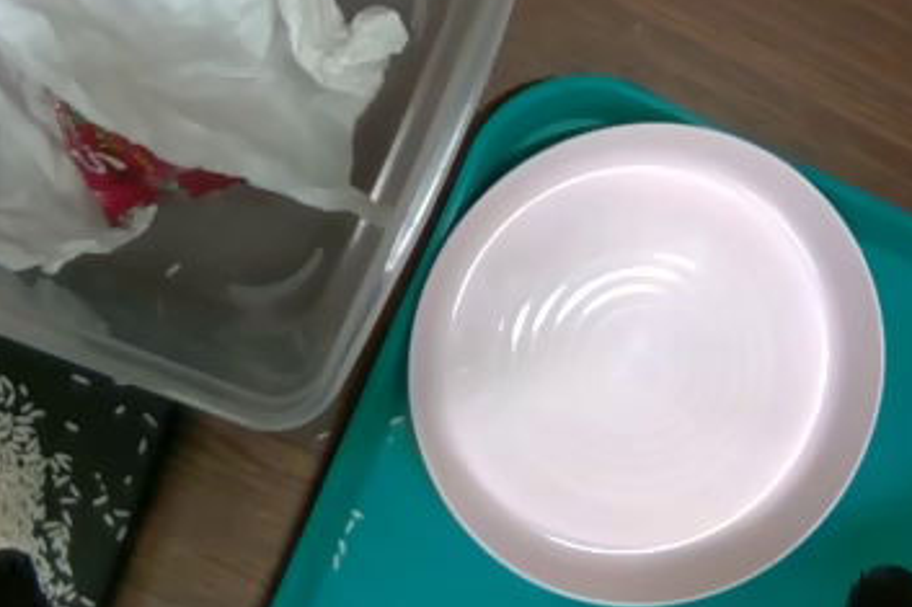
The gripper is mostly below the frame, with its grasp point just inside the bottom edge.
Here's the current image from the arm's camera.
Operator: How far off are the gripper fingertips from the red scrap at (125, 161)? Give it in centimeters. A rough figure will do.
Robot: Around 21 centimeters.
Operator: Looking down from my wrist, is the napkin at (86, 45) off to my left?
Robot: Yes.
Operator: remaining gripper advance to the napkin at (86, 45)? Give it in centimeters. A rough figure will do.
Robot: Around 19 centimeters.
